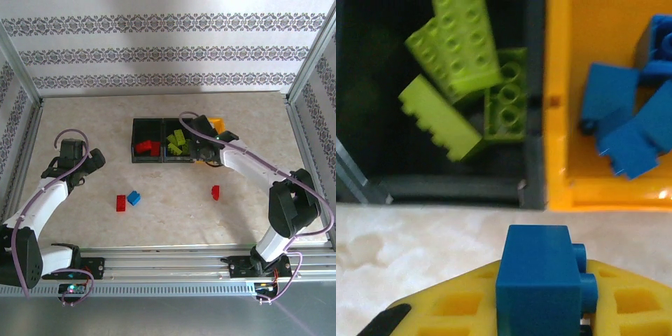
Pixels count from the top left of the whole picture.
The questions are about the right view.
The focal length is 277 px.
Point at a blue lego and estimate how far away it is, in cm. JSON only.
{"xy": [538, 281], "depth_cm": 6.4}
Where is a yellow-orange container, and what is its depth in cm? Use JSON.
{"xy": [560, 105], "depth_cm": 13.6}
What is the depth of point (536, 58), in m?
0.138
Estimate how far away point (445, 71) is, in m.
0.196
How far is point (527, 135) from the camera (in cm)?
13.6
